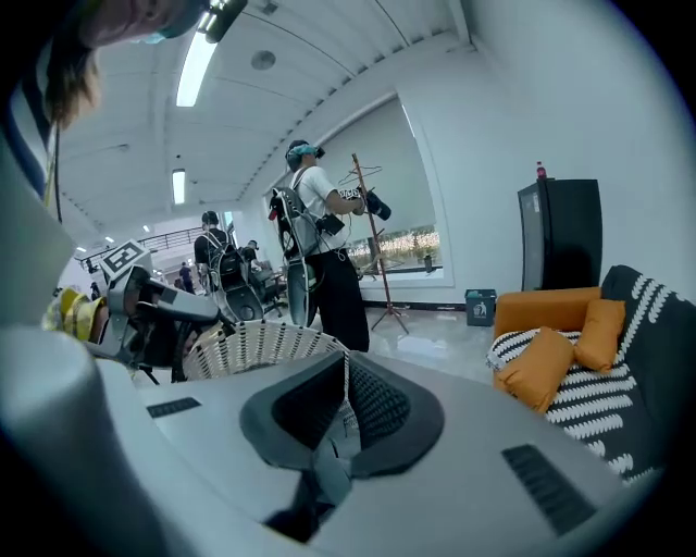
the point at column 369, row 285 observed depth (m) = 2.04
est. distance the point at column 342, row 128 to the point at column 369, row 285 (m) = 2.15
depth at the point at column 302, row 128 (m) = 2.00
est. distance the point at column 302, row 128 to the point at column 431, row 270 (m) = 2.74
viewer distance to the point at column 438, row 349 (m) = 1.05
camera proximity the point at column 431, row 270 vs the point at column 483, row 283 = point at column 483, row 283
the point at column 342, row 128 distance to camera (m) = 1.80
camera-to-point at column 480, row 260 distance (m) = 1.19
